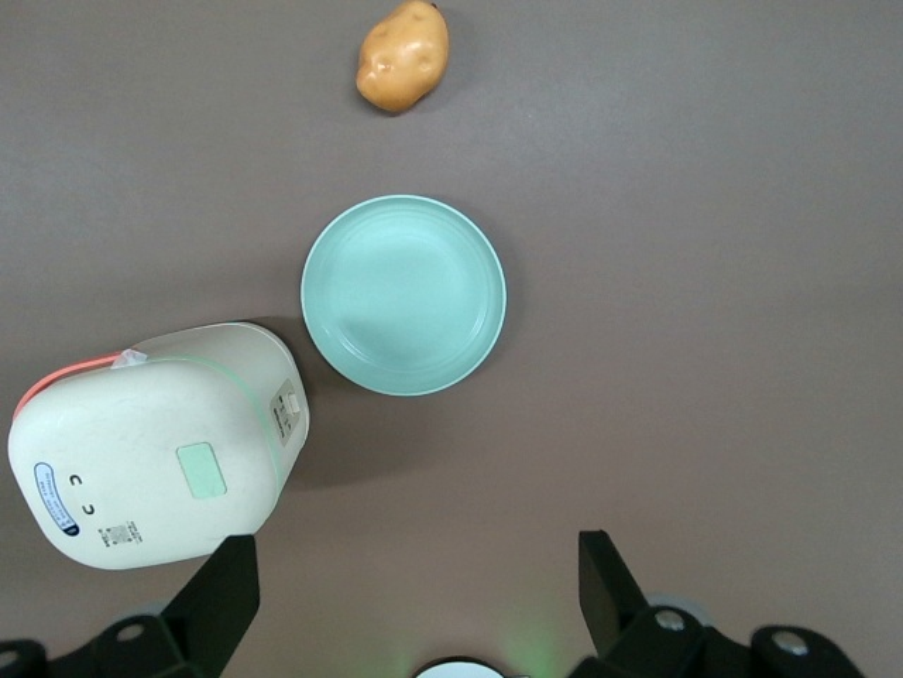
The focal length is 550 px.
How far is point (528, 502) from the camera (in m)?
0.624
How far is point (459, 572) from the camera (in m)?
0.650
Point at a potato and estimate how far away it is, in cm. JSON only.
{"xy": [402, 62], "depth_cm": 44.9}
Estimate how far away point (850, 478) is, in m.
0.623
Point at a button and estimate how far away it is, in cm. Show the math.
Pixel: (202, 472)
Opposite edges: (192, 445), (211, 495)
Size in pixels = sqrt((211 - 192)^2 + (495 - 445)^2) = 53 px
Real size ≈ 4.1 cm
Depth = focal length * real size / size in pixels = 550 * 4.1 / 53 = 42.5 cm
